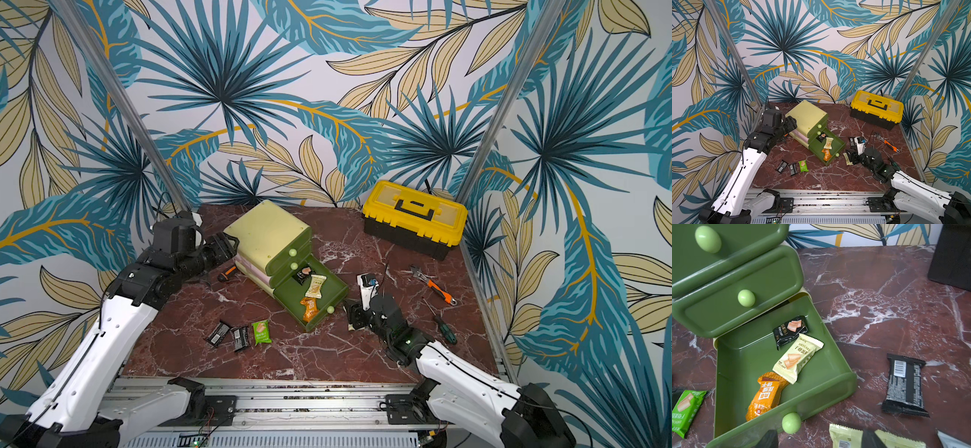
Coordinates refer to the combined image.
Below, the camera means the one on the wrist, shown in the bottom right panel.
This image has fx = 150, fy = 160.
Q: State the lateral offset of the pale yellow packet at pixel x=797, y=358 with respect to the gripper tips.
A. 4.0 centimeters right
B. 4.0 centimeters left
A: B.
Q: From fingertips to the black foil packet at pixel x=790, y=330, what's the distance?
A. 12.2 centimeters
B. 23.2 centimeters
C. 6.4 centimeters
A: B.
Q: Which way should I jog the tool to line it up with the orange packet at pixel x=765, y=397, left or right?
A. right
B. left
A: B.
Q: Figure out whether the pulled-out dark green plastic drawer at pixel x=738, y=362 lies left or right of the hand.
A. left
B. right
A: A.
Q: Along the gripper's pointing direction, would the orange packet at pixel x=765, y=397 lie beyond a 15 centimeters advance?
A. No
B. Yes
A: A.
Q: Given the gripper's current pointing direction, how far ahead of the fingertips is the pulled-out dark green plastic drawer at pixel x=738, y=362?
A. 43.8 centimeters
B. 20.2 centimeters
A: B.
